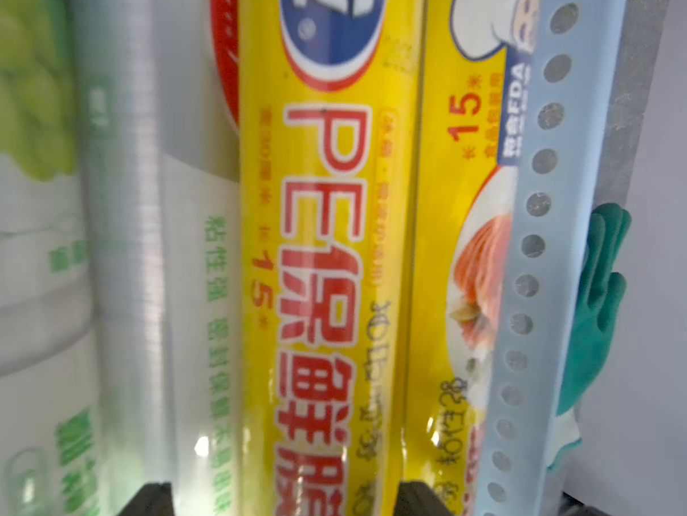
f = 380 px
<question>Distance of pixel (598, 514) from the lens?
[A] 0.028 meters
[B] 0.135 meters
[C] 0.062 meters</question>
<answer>B</answer>
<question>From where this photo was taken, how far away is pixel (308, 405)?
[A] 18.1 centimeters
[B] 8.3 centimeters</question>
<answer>B</answer>
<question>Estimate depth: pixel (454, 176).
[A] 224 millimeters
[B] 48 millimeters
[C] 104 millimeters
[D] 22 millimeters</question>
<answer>C</answer>
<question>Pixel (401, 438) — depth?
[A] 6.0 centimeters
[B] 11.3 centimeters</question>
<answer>B</answer>
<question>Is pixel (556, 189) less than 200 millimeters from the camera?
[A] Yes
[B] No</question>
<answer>A</answer>
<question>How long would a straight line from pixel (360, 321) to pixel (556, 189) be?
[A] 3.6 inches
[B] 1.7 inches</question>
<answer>A</answer>
